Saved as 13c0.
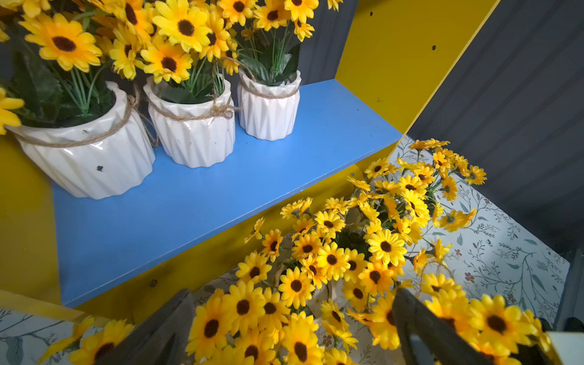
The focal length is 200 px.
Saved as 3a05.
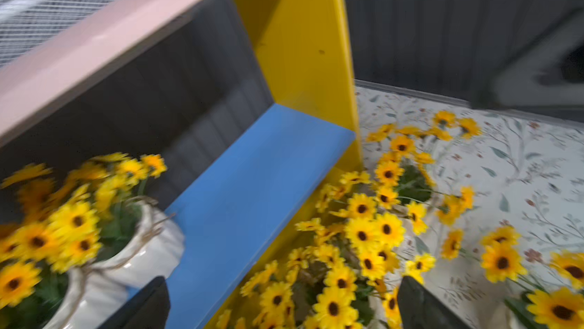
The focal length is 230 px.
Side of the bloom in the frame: right.
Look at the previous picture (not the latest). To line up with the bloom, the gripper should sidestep left.
